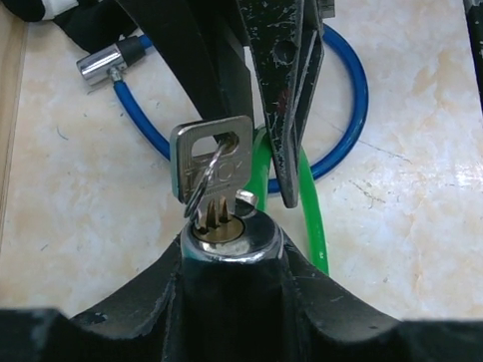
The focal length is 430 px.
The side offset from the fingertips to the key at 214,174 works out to 5 millimetres to the left.
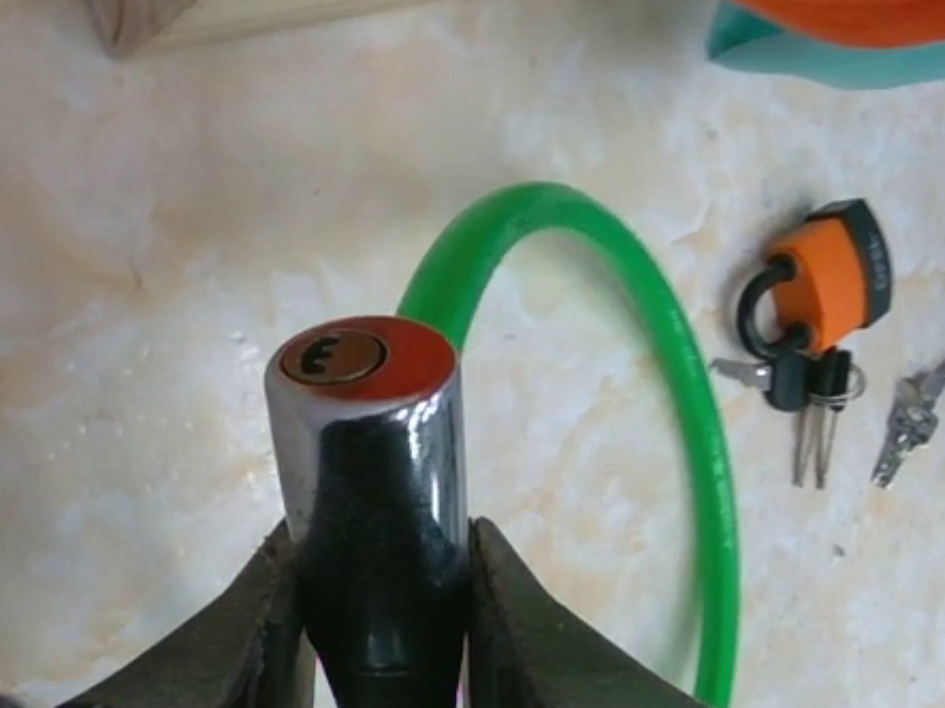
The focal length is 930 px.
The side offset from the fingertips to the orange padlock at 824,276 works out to 151 millimetres to the right.
